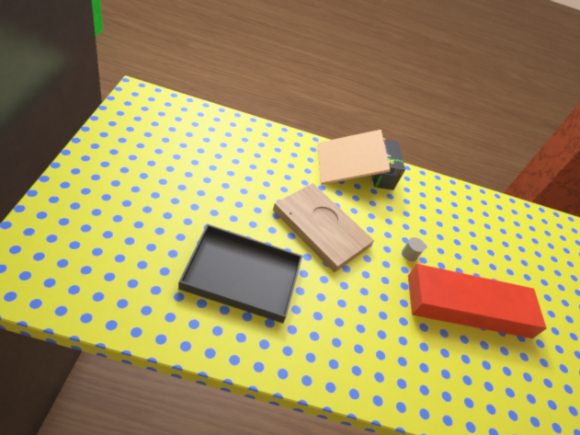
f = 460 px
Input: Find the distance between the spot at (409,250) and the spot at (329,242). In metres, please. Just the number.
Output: 0.139
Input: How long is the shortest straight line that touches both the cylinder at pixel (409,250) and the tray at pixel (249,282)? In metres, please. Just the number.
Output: 0.186
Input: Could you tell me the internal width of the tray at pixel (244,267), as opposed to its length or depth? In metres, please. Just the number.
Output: 0.106
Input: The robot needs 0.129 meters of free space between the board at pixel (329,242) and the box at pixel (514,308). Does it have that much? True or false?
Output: false
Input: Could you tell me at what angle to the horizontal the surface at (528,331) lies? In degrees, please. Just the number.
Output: 90
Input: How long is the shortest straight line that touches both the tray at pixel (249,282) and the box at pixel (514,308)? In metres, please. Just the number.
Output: 0.182
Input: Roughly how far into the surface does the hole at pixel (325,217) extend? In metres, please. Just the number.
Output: 0.004
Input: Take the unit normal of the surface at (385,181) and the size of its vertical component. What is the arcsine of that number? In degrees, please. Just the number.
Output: 0
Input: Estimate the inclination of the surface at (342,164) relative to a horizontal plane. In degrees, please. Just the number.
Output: 28
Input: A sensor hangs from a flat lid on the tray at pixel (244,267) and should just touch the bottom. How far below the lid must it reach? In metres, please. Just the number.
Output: 0.017
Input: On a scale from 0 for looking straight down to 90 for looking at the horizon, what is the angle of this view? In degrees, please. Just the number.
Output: 42
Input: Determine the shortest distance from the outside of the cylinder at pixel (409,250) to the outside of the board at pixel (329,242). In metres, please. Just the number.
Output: 0.056
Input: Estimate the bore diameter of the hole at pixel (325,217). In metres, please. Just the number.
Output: 0.047
